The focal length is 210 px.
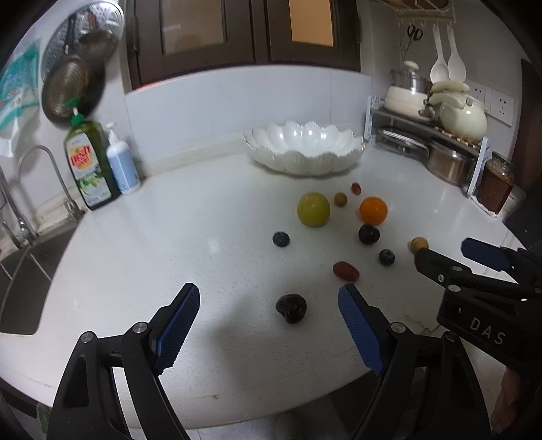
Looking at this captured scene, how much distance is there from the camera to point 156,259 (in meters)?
0.265

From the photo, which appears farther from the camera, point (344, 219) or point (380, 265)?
point (344, 219)

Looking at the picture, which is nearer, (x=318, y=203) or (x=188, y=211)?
(x=318, y=203)

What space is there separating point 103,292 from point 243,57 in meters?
0.659

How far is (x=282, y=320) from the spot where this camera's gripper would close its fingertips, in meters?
0.085

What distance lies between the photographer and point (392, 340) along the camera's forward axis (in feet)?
0.204

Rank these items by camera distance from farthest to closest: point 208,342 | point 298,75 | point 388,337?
point 298,75, point 208,342, point 388,337

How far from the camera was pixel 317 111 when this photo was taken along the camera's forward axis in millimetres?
567

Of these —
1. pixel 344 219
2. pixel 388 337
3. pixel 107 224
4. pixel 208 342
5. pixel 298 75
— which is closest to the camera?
pixel 388 337

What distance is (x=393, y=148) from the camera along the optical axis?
1.938ft

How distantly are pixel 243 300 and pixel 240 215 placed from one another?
154mm

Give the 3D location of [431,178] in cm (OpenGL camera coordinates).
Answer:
(43.9, 14.0, -42.4)

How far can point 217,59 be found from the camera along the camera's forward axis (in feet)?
1.425

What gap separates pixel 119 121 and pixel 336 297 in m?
0.621

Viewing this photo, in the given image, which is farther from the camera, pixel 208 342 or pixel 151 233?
pixel 151 233

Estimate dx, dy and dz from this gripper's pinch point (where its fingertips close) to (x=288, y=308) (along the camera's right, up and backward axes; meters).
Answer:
(0.018, -0.037, -0.051)

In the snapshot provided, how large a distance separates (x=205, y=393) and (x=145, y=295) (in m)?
0.143

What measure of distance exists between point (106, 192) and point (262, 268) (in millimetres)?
444

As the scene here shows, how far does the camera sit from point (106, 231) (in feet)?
1.072

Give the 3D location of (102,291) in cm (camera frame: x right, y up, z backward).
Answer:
(-23.8, -8.8, -21.8)

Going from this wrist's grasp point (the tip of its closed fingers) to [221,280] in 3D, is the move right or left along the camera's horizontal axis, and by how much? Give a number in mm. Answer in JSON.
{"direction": "left", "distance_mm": 56}

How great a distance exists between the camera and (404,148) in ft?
1.849

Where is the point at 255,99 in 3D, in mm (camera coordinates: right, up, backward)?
(-36, 360, -493)

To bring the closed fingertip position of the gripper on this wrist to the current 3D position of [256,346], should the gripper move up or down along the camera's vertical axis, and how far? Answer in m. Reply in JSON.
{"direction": "down", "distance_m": 0.074}

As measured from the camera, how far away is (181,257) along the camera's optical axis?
0.878 feet

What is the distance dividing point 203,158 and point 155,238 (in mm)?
318

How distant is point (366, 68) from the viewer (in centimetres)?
52.7
